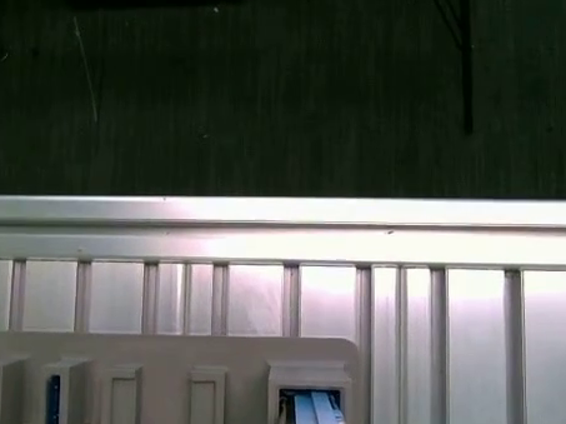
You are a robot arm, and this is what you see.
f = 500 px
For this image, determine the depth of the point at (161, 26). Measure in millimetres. 1081 millimetres
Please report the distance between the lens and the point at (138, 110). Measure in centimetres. 105.7 centimetres
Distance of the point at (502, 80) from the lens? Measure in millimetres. 1068 millimetres
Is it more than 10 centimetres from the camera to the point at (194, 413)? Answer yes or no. yes
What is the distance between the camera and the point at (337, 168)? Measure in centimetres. 103.3 centimetres
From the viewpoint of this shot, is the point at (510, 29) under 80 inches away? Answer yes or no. yes
